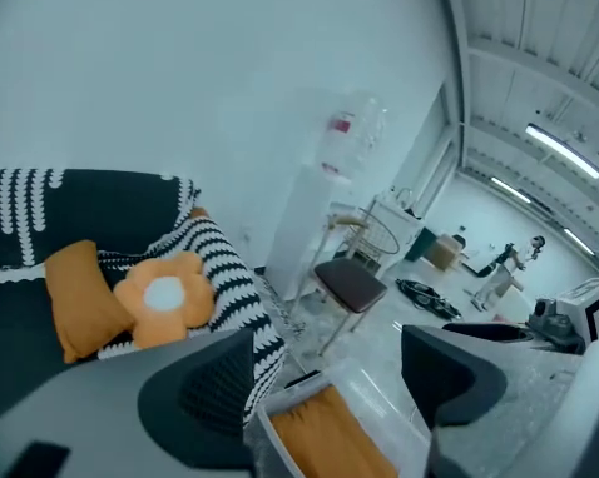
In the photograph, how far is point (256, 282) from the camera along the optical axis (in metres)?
0.54

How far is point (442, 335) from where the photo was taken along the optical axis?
5.8cm

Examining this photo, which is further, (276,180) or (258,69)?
(276,180)

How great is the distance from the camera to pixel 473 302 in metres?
2.36

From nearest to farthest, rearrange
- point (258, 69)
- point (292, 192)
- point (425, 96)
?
point (258, 69)
point (292, 192)
point (425, 96)

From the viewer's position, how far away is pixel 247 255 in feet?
3.93

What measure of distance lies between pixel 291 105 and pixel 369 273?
3.365ft

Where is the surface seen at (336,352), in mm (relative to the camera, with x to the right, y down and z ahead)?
(201, 679, 1024)

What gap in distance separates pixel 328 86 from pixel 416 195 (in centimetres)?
300.3

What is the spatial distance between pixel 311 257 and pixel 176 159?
2.724 ft

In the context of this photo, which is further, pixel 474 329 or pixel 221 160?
pixel 221 160

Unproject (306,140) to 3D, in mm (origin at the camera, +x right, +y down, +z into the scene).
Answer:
(25, -538, 971)

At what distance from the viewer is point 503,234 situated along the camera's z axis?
3.43 meters

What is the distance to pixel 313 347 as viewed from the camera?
3.329ft

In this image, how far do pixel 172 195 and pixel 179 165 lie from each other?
0.12 meters

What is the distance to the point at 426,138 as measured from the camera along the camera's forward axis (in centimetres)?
232.7

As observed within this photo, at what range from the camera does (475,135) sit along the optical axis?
2.66 meters

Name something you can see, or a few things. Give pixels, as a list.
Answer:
- storage bin (401, 429)
